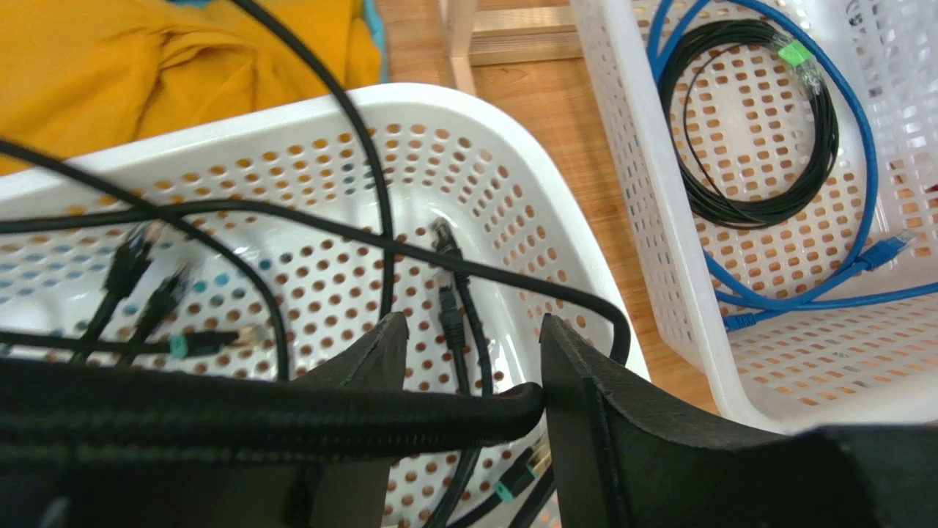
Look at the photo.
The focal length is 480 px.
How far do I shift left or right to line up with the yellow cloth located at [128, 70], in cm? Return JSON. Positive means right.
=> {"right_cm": -17.6}
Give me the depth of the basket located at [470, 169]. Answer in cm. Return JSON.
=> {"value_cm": 25.1}
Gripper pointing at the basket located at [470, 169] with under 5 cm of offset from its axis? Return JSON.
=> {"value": true}
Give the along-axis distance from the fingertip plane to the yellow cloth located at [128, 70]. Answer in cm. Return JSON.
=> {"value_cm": 14.6}
